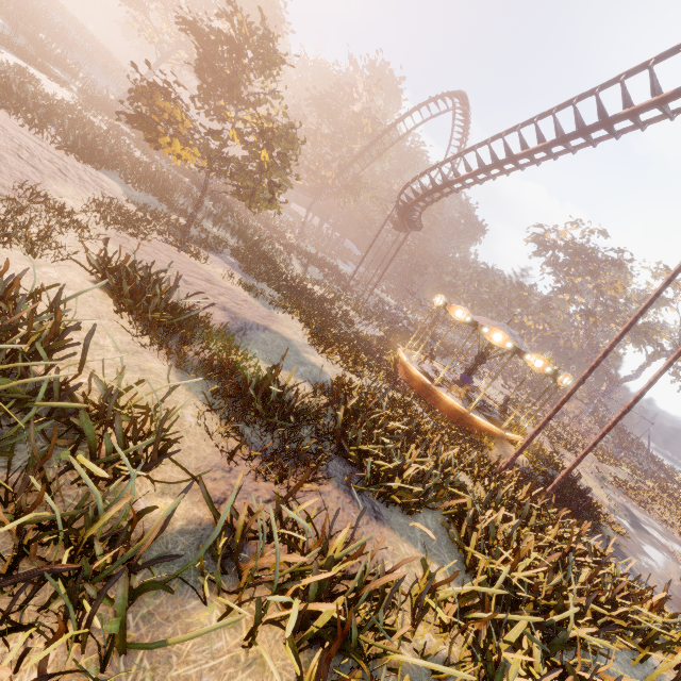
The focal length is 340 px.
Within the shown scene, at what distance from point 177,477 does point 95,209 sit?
10.8 metres

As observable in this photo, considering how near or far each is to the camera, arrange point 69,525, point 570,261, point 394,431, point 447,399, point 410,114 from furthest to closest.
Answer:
point 570,261
point 410,114
point 447,399
point 394,431
point 69,525

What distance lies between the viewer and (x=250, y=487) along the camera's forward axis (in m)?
4.91

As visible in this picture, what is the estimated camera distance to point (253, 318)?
1106cm

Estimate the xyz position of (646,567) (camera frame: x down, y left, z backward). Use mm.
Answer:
(10758, -14487, -16125)

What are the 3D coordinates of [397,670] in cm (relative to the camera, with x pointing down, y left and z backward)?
(344, -59, -355)

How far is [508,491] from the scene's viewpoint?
909 cm

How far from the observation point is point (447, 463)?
842 cm

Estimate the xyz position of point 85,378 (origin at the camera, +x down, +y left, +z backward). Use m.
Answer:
(0.56, 3.75, -5.01)

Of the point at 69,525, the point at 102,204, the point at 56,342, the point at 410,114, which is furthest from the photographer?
the point at 410,114

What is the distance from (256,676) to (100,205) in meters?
12.9

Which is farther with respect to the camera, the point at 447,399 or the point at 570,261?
the point at 570,261

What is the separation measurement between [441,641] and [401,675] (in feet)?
1.89

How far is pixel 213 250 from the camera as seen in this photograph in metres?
15.5

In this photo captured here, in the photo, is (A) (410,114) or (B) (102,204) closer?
(B) (102,204)

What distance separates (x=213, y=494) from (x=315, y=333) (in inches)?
333

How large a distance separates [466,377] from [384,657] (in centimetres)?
1671

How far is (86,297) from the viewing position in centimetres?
685

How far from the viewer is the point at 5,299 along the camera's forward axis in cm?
488

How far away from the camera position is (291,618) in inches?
107

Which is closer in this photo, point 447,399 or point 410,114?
point 447,399

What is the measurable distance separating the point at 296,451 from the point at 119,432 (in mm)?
2929

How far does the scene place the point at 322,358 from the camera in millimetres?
11422
